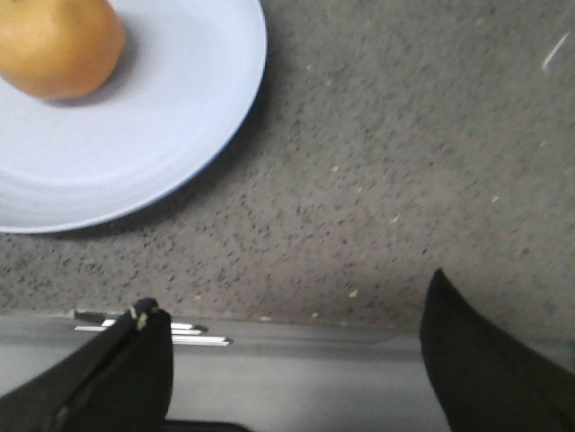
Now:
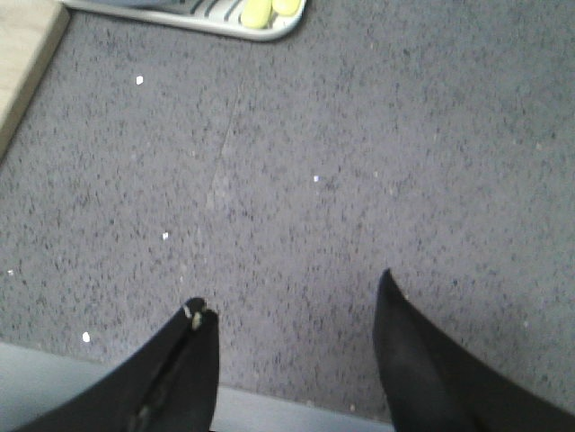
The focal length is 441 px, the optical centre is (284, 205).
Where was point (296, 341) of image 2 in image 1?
[240, 252]
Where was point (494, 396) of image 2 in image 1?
on the gripper
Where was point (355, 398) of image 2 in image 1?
[314, 302]
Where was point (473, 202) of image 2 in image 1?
[422, 78]
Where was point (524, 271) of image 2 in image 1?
[485, 142]
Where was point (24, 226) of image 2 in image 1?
out of view
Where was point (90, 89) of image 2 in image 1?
out of view
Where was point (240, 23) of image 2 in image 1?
out of view
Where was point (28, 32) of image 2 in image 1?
out of view
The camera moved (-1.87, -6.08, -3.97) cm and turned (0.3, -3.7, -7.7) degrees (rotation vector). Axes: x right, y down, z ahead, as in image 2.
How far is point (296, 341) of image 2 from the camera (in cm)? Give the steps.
Same point in image 1: (240, 252)
Lens distortion: small
Corrected for the turn = (240, 252) rotated by (-0.3, 3.7, 7.7) degrees = (262, 250)
Disparity in y = 250 - 341 = -91 px
Pixels from centre = 250 - 205 = 45 px
Depth = (focal length * move down - pixels from centre * move ahead) / disparity = (441 * (-6.08) - 45 * (-3.97)) / (-91) = (-2681.28 - (-178.65)) / (-91) = -2502.63 / (-91) = 27.5 cm
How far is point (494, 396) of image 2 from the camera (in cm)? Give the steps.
Same point in image 1: it moves with the camera, so can't triangulate
Depth ~ 6.8 cm
